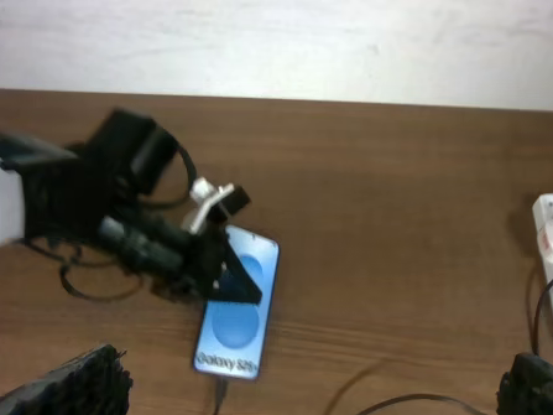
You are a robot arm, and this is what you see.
Question for the scene: gripper goes 10 centimeters ahead in its facing direction — is the phone at <229, 348> still beyond it?
Yes.

hmm, the phone at <229, 348>... left of my hand or right?
left

